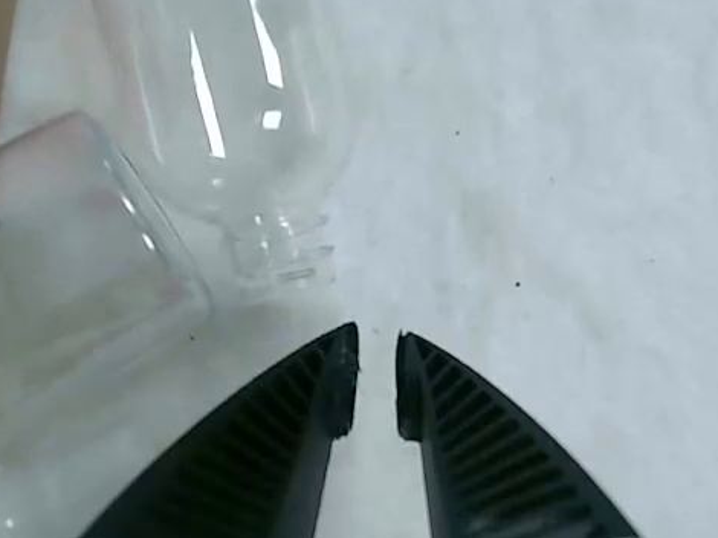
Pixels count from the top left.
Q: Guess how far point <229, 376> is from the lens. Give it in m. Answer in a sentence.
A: Seen from the camera, point <229, 376> lies at a depth of 0.151 m.
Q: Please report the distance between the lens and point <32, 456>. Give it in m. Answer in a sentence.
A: The range from the camera to point <32, 456> is 0.145 m.
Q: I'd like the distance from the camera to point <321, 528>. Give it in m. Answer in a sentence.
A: Point <321, 528> has a depth from the camera of 0.147 m.
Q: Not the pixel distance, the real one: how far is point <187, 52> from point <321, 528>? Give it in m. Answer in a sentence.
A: A string stretched from point <187, 52> to point <321, 528> would measure 0.108 m.
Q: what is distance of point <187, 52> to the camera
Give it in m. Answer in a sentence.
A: Point <187, 52> has a depth from the camera of 0.159 m.
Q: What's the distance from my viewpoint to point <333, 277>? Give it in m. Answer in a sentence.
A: Point <333, 277> appears at a camera distance of 0.156 m.
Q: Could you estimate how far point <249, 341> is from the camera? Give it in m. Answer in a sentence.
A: From the lens, point <249, 341> is about 0.153 m away.
